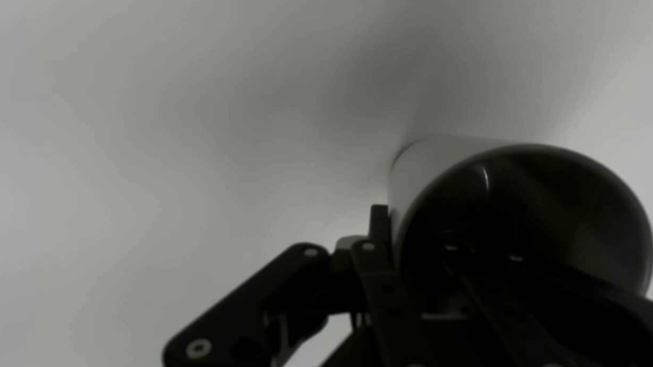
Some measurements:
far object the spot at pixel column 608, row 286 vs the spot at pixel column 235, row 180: spot at pixel column 235, row 180
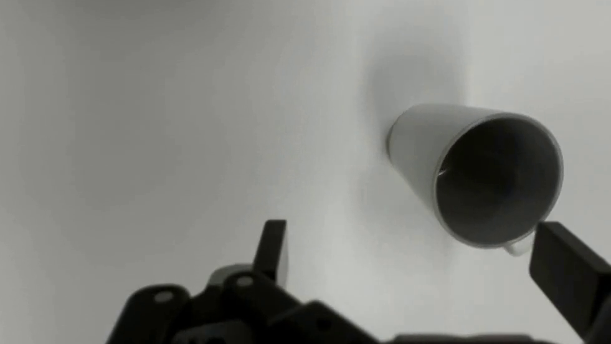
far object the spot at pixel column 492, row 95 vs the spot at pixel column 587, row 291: spot at pixel column 492, row 95
